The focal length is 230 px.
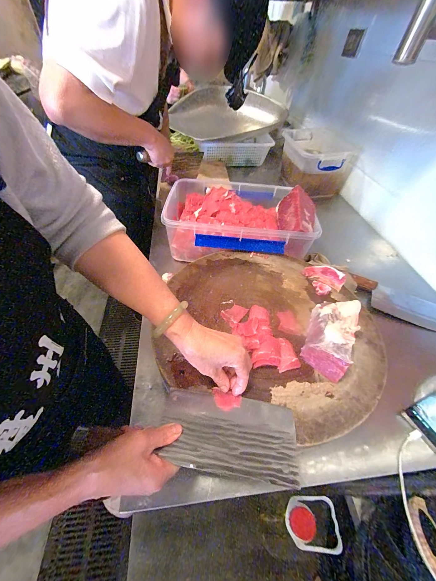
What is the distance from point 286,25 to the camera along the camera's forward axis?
3.993 ft

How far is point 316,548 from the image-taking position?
56.1 centimetres

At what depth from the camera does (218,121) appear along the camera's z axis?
1.238 m

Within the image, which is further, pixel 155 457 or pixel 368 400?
pixel 368 400

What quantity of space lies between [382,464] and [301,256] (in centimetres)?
46.7

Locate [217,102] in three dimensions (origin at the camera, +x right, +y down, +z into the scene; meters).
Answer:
(-0.003, -0.965, 1.225)

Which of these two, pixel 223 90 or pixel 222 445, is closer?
pixel 222 445

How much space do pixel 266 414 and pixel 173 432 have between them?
137mm

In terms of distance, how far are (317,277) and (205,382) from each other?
36.8 centimetres

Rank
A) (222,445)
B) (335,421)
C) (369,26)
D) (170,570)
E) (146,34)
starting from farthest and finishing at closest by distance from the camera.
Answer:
(369,26) > (170,570) > (146,34) > (335,421) > (222,445)

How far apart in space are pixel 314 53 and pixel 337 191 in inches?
28.75

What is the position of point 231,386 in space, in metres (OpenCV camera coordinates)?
(0.020, 0.149, 0.343)

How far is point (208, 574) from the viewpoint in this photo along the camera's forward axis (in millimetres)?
778

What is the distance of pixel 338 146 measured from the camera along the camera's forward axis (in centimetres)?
103.9

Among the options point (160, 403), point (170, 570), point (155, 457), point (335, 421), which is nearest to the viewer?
point (155, 457)

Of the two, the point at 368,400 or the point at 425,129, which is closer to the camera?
the point at 368,400

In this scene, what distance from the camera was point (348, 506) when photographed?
0.573 m

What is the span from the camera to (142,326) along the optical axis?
49.0 cm

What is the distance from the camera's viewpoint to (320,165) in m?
0.904

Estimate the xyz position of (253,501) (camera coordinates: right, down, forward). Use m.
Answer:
(0.153, 0.910, 0.930)

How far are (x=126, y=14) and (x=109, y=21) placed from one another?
0.106ft

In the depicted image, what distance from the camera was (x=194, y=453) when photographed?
27.7cm
